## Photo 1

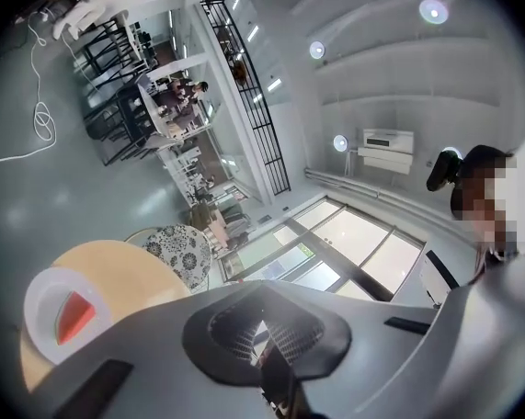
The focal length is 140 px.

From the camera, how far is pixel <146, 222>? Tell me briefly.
I'd estimate 148 cm.
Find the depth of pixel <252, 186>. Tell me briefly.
Roughly 482 cm.
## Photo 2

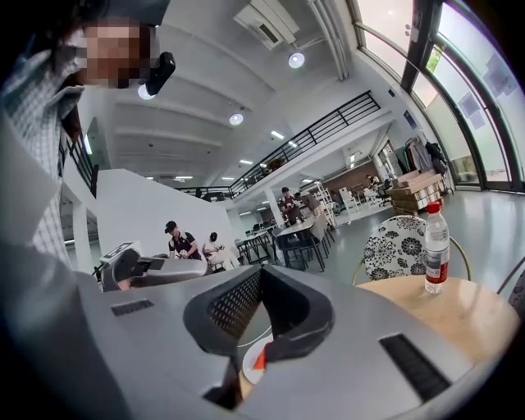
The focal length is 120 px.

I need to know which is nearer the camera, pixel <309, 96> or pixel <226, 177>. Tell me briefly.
Looks like pixel <309, 96>.
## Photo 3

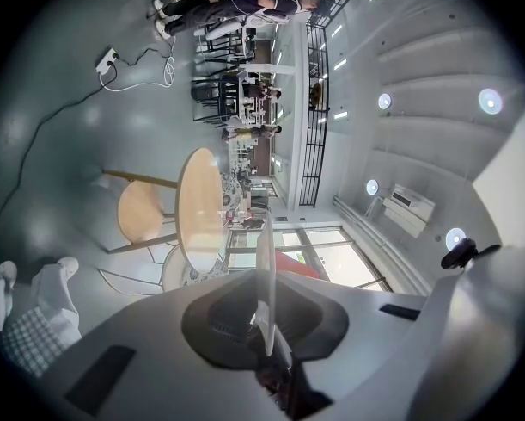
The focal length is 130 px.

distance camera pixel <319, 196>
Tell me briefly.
It's about 507 cm away.
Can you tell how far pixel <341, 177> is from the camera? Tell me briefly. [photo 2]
It's 528 cm away.
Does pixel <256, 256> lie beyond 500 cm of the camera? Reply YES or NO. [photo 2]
NO
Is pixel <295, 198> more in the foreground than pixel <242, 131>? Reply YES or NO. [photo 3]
NO
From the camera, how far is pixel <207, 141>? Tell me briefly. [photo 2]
485 cm from the camera.
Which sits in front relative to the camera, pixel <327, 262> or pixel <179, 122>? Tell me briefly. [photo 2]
Going with pixel <327, 262>.
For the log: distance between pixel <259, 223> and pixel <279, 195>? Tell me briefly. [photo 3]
approx 235 cm
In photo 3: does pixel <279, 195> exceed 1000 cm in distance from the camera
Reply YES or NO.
NO
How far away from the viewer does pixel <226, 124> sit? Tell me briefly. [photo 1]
I'd estimate 400 cm.
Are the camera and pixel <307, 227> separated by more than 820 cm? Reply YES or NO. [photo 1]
NO
